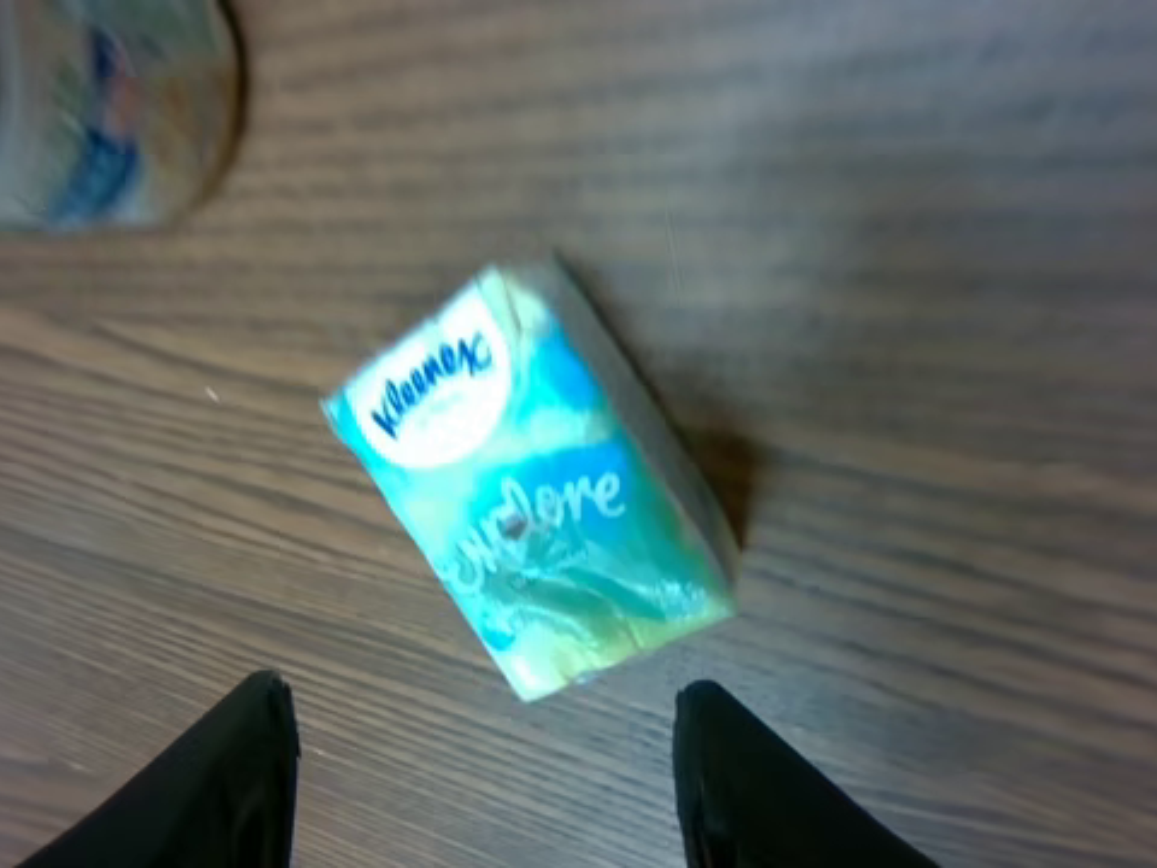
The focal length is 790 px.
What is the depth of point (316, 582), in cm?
20.5
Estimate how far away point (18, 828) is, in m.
0.30
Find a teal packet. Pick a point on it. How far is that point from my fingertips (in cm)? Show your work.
Where the fingertips would meet: pixel (502, 717), depth ≈ 9.5 cm
Teal packet: pixel (497, 418), depth ≈ 14.1 cm
Ahead = object depth - fingertip depth = 14.1 - 9.5 = 4.6 cm
Right of the fingertips ≈ -0.1 cm
Down from the fingertips ≈ -3.7 cm
Straight-line distance = sqrt(ahead^2 + right^2 + down^2) = sqrt(4.6^2 + (-0.1)^2 + (-3.7)^2) = 5.9 cm
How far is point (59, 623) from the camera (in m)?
0.25
